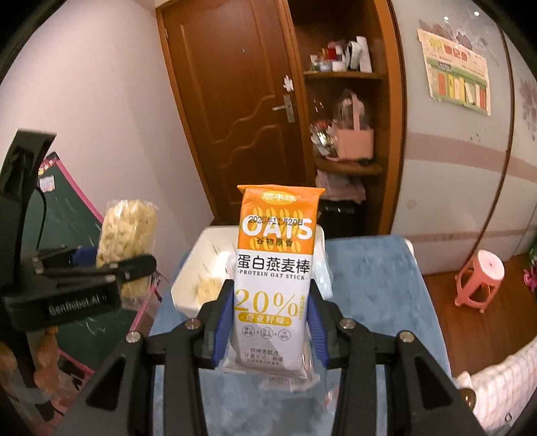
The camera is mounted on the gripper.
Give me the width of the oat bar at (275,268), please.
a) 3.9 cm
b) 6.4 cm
a
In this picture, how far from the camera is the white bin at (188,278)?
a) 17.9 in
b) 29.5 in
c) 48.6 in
a
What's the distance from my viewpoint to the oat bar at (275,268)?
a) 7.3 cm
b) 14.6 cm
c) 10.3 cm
c
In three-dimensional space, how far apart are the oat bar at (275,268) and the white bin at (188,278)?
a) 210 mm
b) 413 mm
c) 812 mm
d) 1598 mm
b
